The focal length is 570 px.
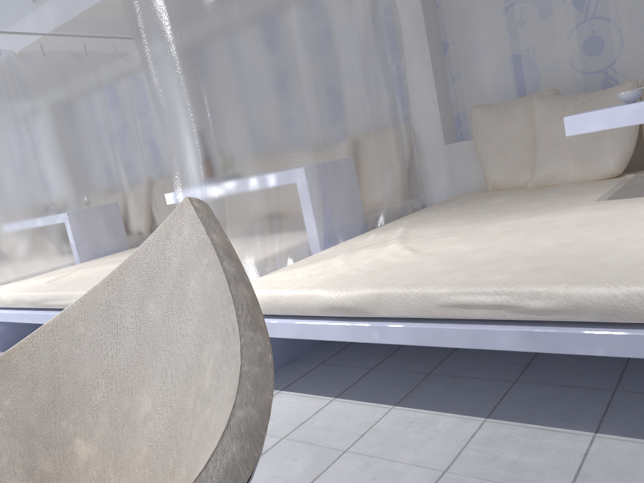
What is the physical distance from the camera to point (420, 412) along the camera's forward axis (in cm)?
166

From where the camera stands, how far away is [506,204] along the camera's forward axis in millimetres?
2616

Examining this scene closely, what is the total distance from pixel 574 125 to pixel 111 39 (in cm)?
381

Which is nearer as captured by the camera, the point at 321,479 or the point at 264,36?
the point at 321,479

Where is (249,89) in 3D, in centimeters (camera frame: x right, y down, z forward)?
(-29, -61, 227)

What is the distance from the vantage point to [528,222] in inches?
80.2

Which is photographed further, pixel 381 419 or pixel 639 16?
pixel 639 16

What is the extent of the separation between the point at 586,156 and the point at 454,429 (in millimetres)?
1819

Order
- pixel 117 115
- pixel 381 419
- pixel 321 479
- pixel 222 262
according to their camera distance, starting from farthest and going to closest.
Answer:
pixel 117 115, pixel 381 419, pixel 321 479, pixel 222 262

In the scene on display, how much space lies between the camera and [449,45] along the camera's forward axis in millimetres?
3525

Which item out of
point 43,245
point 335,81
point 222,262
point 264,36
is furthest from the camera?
point 43,245

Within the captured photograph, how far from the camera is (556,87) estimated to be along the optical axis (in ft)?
10.5

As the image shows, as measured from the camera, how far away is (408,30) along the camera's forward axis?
3450mm

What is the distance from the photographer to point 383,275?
168 centimetres

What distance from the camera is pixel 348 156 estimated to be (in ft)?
9.24

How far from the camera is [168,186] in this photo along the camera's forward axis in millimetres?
4629

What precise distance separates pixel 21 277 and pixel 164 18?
247 centimetres

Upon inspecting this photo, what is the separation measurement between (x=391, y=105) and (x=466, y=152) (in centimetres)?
61

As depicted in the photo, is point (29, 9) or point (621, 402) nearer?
point (621, 402)

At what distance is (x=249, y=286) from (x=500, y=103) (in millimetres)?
2748

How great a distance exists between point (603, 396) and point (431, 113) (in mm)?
2294

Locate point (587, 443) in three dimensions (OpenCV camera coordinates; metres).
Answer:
(0.63, 0.48, 1.34)

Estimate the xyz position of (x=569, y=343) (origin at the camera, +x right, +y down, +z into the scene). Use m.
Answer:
(0.55, 0.23, 1.26)
